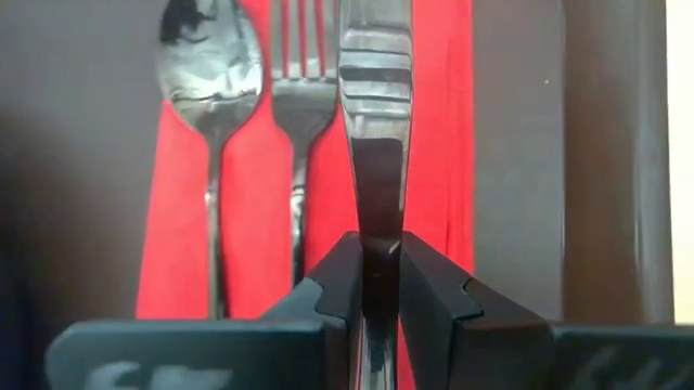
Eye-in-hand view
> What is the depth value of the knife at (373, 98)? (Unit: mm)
81 mm.
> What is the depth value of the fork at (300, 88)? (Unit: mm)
128 mm.
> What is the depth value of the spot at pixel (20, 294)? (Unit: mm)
140 mm.
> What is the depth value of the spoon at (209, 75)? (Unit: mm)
129 mm.
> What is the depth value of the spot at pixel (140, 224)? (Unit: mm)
141 mm.
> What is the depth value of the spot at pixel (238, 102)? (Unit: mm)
130 mm.
